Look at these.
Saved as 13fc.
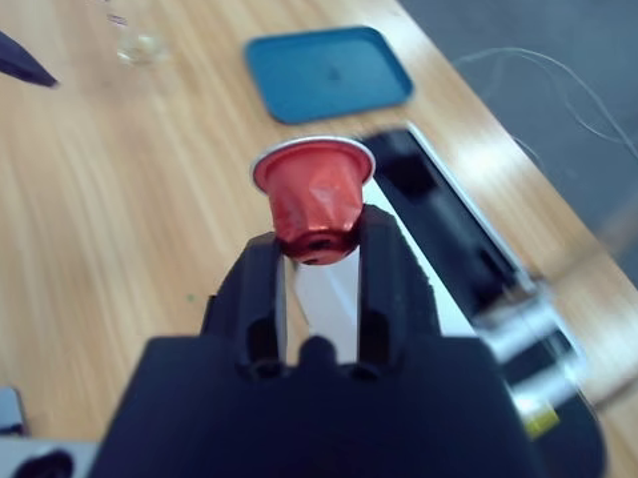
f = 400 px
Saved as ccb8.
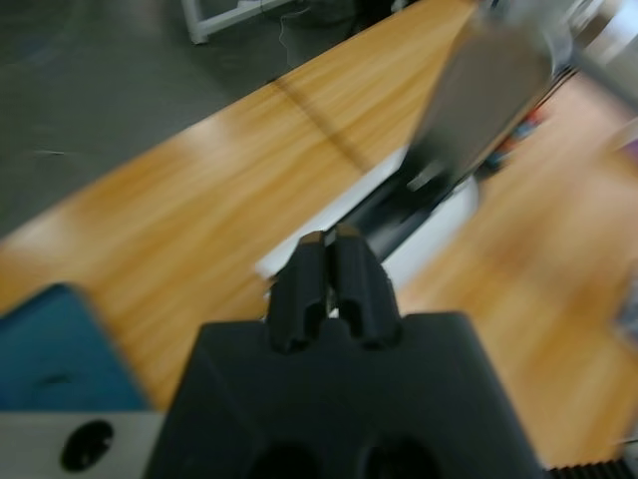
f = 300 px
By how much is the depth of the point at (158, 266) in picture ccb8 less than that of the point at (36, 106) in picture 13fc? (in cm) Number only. 7.2
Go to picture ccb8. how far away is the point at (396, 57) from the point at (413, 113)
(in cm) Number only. 13.9
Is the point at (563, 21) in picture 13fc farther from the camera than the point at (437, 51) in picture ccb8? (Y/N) Y
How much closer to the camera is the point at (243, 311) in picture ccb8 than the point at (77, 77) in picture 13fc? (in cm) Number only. 11.4
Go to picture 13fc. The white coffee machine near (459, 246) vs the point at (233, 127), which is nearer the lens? white coffee machine near (459, 246)
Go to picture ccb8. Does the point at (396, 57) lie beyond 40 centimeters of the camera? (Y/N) Y
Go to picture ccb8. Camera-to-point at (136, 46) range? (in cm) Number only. 150.1
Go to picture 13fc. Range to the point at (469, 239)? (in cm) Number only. 24.6
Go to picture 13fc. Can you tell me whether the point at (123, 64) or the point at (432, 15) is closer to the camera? point at (123, 64)
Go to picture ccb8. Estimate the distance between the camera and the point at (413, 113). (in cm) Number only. 54.3
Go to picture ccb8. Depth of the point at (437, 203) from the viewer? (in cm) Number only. 23.2
